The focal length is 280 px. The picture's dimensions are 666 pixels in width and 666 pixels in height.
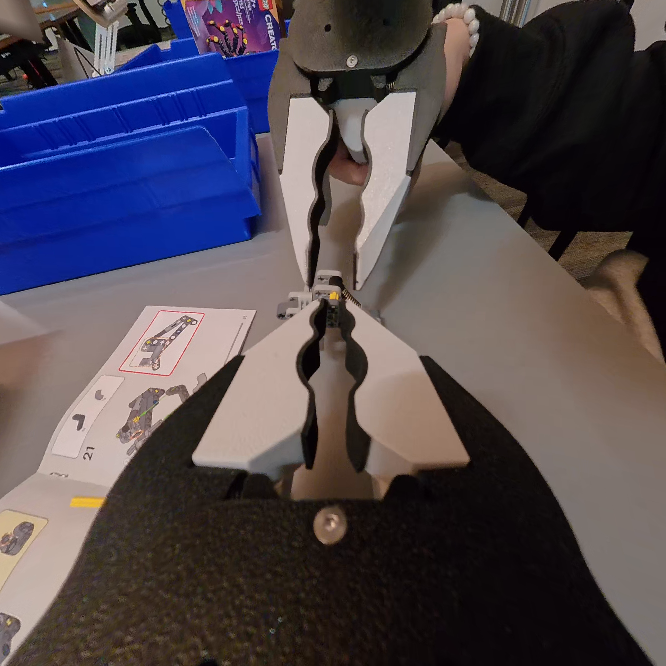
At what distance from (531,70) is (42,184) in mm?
354

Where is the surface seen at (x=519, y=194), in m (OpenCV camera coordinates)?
(0.979, -0.730, 1.468)

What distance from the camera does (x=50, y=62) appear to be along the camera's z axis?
2.87m

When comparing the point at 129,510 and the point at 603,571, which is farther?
the point at 603,571

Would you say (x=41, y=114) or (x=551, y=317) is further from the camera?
(x=41, y=114)

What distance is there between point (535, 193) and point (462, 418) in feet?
0.92

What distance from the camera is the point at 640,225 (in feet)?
0.85

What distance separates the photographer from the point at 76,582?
46mm

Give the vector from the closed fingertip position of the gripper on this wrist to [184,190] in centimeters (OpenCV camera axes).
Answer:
(-11.9, -10.0, 7.1)

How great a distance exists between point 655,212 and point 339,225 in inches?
10.89

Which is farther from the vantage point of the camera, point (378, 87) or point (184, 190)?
point (184, 190)

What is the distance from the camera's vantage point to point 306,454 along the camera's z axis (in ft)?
0.24

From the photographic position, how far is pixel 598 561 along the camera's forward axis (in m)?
0.12

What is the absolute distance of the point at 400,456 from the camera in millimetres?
65

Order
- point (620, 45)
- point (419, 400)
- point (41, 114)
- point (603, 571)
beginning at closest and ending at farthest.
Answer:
point (419, 400)
point (603, 571)
point (620, 45)
point (41, 114)

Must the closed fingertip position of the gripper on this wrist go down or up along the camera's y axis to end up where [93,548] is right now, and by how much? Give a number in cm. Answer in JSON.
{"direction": "down", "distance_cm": 5.3}

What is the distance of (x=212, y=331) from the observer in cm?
22.0

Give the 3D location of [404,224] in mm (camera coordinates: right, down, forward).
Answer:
(68, -103, 265)

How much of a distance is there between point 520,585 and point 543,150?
28.7 centimetres

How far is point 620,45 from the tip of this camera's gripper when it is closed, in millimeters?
264

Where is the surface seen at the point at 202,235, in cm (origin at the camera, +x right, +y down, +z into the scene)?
(-12.4, -9.3, 26.4)

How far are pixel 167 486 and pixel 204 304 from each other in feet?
0.67

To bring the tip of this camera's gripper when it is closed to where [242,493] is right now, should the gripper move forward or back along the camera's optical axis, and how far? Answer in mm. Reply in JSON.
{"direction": "back", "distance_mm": 93}

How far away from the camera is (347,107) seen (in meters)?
0.17

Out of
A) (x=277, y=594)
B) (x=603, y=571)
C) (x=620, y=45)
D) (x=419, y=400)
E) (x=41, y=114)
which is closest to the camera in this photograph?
(x=277, y=594)

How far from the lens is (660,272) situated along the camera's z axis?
22.6 centimetres

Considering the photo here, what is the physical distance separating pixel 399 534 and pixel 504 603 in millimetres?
16
